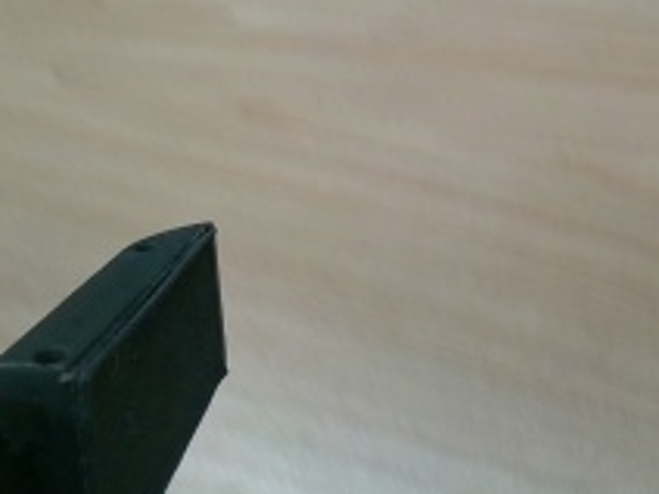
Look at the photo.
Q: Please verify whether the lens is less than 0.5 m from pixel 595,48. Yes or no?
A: Yes.
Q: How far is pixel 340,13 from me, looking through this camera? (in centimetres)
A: I'd say 27.4 cm.
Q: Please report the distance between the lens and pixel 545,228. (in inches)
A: Close to 7.3 in.
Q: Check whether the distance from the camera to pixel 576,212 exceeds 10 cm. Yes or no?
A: Yes.
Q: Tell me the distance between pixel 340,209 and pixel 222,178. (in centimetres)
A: About 4.5 cm, straight-line.
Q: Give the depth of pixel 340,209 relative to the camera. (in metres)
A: 0.209 m or so.
